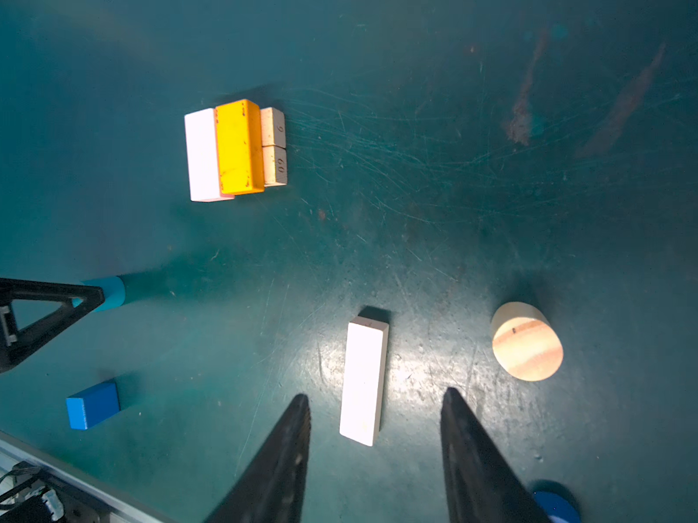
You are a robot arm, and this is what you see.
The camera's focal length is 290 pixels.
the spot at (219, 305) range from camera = 266mm.
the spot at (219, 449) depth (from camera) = 285mm.
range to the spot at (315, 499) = 244mm.
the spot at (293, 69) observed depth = 209mm.
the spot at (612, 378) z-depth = 150mm.
